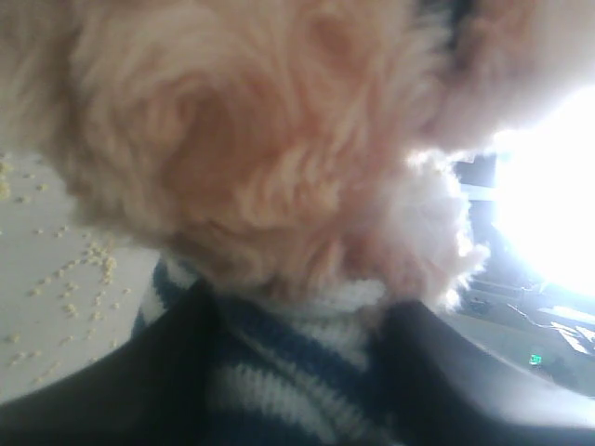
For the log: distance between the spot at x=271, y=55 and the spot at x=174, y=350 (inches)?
2.0 inches
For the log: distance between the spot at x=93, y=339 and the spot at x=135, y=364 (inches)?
4.9 inches
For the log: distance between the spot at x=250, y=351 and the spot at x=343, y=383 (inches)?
0.7 inches
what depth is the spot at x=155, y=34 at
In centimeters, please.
7.4 centimeters
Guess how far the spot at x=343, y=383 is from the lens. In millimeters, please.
87 millimeters
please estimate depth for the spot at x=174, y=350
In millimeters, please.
77 millimeters
